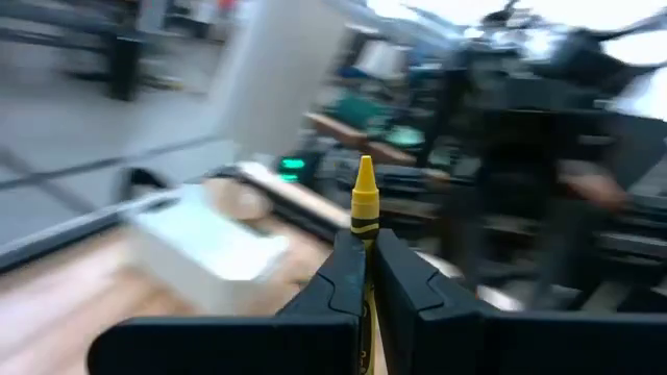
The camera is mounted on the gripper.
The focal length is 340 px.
Operator: how far between the yellow crayon located at (x=364, y=193) and the point at (x=23, y=232)
Give it in cm.
Robot: Approx. 196 cm
Operator: What is the distance between the camera and the yellow crayon located at (x=364, y=193) (cm)?
Robot: Approx. 10 cm
Operator: Compute the depth of the point at (x=141, y=276) in camera coordinates. Give it in cm.
Robot: Approx. 46 cm
Operator: Please report the distance between the lens and the point at (x=550, y=181). Give it in cm.
Robot: Approx. 21 cm
Operator: Can you tell how far the point at (x=395, y=76) is from the camera (cm)?
Robot: Approx. 238 cm
Operator: hey which is further back, the point at (x=95, y=63) or the point at (x=313, y=18)
Robot: The point at (x=95, y=63)
Operator: Let me check the distance from the point at (x=313, y=18) to the point at (x=95, y=63). Give it in cm.
Robot: Approx. 400 cm
